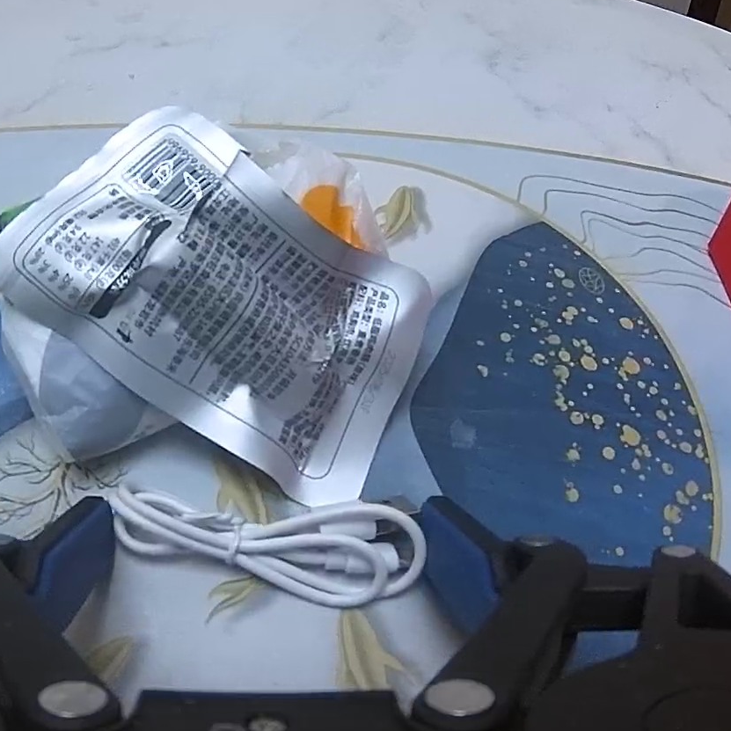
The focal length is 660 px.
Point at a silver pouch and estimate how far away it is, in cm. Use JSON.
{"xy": [214, 303], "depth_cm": 15.5}
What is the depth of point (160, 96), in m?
0.30
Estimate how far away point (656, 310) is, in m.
0.21
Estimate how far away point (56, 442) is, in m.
0.16
